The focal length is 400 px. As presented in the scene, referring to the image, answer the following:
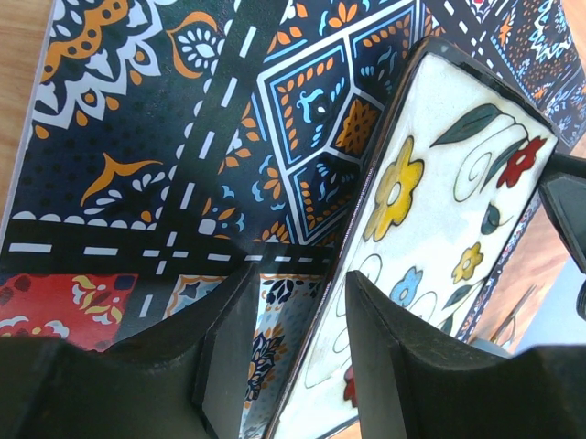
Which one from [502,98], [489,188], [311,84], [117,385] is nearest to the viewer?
[117,385]

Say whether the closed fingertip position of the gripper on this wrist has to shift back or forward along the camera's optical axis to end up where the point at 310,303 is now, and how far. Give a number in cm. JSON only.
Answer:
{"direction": "forward", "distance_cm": 4.1}

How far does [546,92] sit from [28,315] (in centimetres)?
30.8

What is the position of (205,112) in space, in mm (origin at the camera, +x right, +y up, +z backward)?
(-24, 29, -109)

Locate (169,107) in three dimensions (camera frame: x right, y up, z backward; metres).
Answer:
(-0.032, 0.029, -0.102)

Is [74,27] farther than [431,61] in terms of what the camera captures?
No

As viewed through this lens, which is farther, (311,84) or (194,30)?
(311,84)

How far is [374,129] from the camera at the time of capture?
0.528ft

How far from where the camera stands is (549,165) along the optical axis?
0.956ft

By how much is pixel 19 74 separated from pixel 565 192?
30.7 cm

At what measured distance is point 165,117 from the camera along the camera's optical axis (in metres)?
0.102

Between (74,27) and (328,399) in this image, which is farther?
(328,399)

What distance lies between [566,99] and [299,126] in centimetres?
25.5

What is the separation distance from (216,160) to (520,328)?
744mm

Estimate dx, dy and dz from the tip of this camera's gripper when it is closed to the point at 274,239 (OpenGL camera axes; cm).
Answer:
(-0.9, 1.2, -0.3)

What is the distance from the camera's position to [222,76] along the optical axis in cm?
10.8

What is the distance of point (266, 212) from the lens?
142 mm

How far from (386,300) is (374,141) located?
65mm

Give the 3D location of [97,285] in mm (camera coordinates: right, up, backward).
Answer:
(-55, -19, -112)

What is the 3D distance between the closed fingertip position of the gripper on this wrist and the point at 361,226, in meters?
0.033

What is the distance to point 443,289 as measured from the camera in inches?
10.71

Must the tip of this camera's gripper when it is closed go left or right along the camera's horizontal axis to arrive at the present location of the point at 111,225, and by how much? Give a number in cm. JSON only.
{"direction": "left", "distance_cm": 5.1}

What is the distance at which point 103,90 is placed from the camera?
0.296 feet

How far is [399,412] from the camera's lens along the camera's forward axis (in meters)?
0.059

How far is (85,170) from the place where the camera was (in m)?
0.096

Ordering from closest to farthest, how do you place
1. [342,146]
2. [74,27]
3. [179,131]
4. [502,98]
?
[74,27]
[179,131]
[342,146]
[502,98]

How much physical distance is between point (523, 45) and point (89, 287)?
0.776 ft
